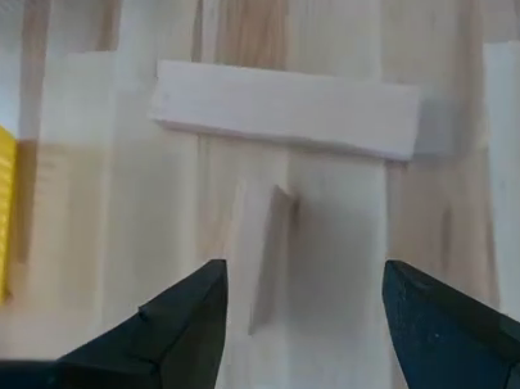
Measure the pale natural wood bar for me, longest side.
That's around 4.7 inches.

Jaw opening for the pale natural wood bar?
About 1.2 inches.

